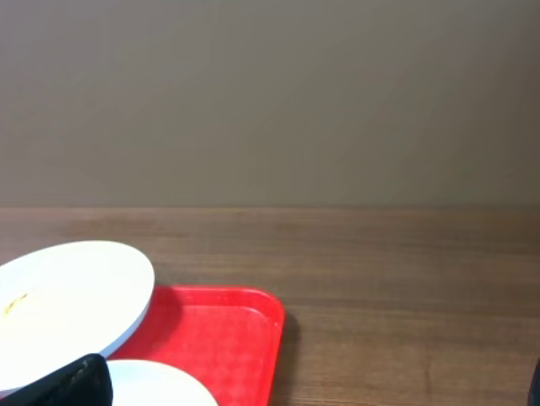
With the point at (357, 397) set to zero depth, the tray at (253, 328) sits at eight centimetres.
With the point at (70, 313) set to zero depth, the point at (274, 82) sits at fifteen centimetres.
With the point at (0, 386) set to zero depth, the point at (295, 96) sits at twenty-three centimetres.
